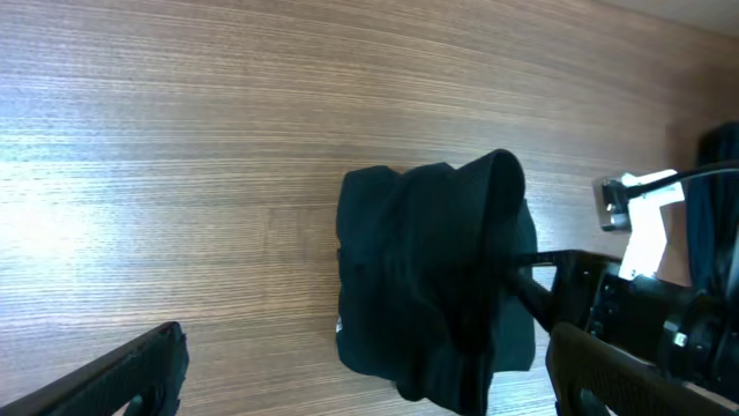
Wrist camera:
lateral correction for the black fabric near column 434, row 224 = right
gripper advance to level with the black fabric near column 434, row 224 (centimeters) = 23.2
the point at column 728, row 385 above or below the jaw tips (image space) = below
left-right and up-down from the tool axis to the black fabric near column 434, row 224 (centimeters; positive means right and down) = [5.9, 9.2]
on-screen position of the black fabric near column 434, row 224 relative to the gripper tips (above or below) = above
